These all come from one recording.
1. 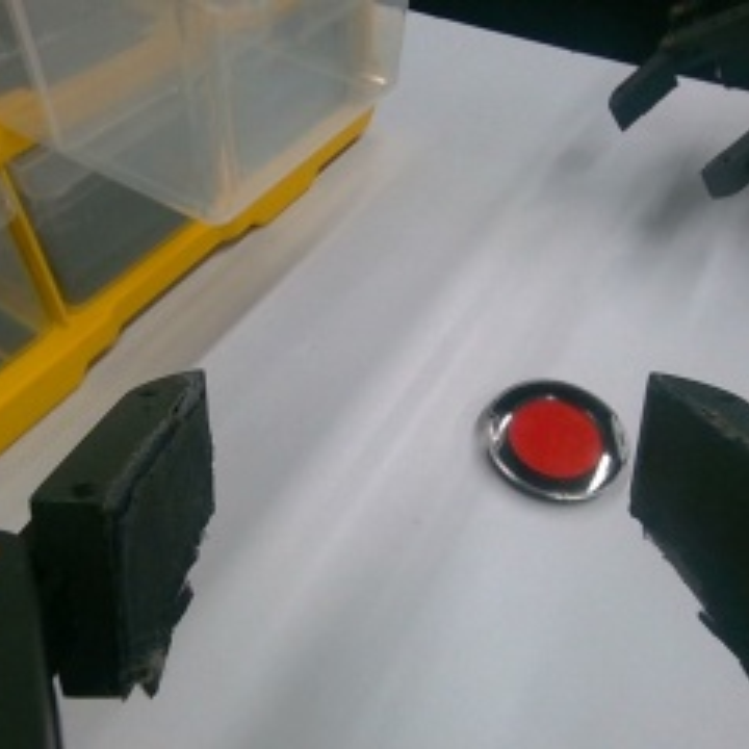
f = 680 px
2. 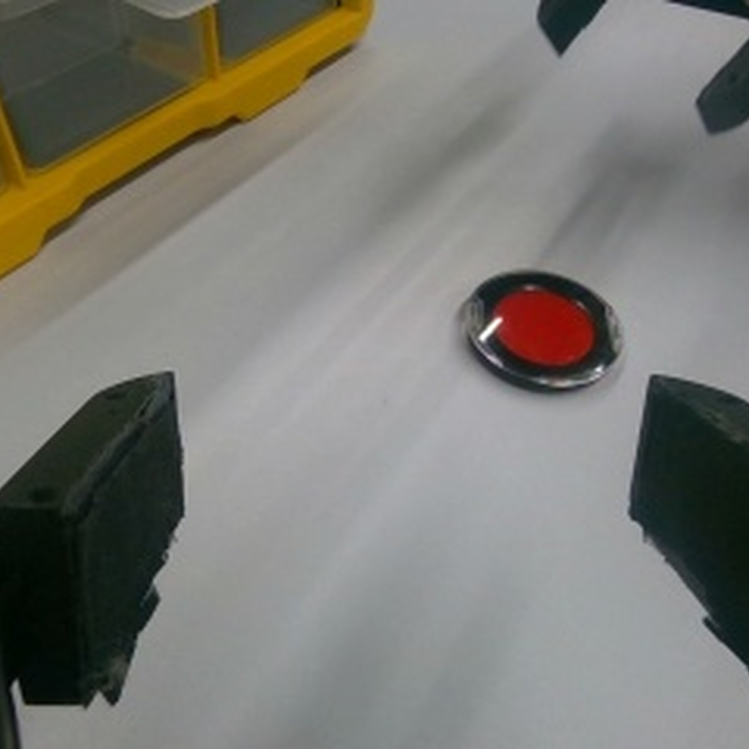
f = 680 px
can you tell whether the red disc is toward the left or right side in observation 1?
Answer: right
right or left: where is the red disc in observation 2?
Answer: right
